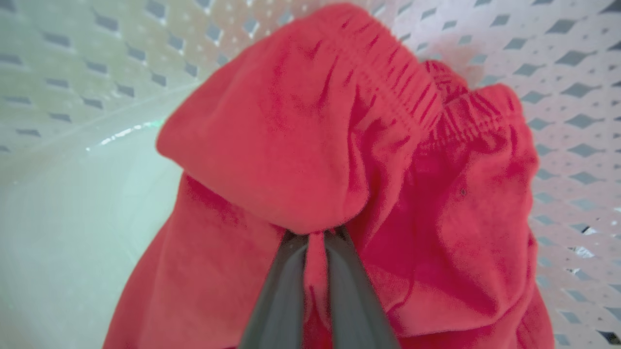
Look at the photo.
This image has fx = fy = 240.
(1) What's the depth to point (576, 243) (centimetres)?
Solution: The depth is 22.8 centimetres.
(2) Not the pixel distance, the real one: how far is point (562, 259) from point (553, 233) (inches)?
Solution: It comes to 1.2 inches.
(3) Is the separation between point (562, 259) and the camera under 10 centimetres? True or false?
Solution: false
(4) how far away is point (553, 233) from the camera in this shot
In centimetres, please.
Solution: The camera is 23.4 centimetres from point (553, 233).
